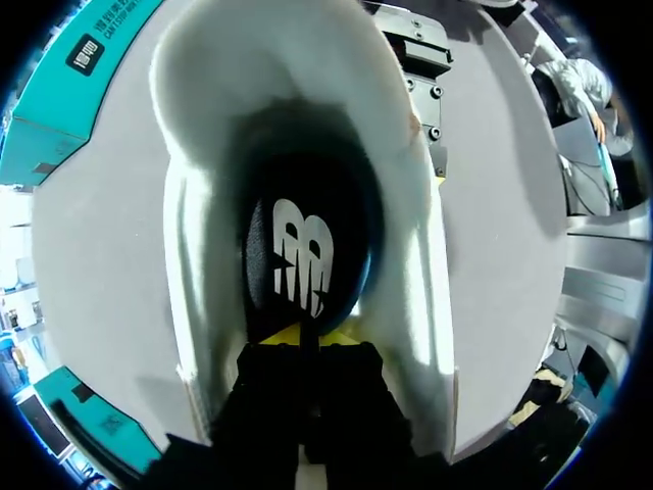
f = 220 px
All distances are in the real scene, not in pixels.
1. Can you estimate how far point (460, 393) is from point (158, 180)?
~343 millimeters.
2. From this vantage point, how far off is point (448, 212)?
~135 millimeters.
3. Point (493, 284) or point (439, 145): which one is farther away from the camera?
Point (493, 284).
4. What's the spatial distance between point (448, 212) and point (462, 381)?
~167 millimeters.
